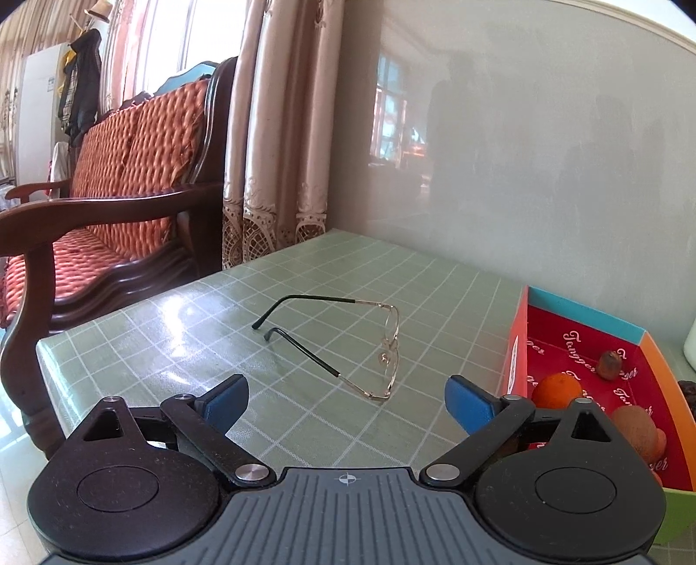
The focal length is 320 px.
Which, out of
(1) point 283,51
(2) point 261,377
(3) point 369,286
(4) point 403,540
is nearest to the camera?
(4) point 403,540

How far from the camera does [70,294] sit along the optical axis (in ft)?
1.492

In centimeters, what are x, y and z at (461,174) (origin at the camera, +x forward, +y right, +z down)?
(50.2, 19.3, -21.6)

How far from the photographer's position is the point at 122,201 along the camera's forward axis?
17.46 inches

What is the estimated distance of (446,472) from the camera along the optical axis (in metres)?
0.060

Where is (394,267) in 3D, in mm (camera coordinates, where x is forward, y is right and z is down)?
(455, 65, -46)

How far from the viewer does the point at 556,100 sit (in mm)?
363

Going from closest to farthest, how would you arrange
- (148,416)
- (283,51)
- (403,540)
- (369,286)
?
(403,540), (148,416), (369,286), (283,51)

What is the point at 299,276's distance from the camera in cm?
39.2

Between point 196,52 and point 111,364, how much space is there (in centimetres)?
123.9

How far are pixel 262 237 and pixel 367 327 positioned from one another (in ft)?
1.178

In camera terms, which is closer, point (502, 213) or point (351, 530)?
point (351, 530)

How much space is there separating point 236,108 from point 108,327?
0.454 meters

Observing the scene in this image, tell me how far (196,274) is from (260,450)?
1.997 ft

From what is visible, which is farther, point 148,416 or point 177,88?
point 177,88

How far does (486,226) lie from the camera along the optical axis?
508 millimetres

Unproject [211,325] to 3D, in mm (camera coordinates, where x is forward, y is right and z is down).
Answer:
(275, -123, 23)

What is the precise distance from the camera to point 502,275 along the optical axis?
0.518 meters

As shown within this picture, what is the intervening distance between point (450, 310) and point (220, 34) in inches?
44.77

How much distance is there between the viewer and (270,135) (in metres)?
0.515

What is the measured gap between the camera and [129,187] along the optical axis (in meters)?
0.778

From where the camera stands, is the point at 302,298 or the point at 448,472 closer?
the point at 448,472

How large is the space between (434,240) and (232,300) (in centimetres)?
38.8
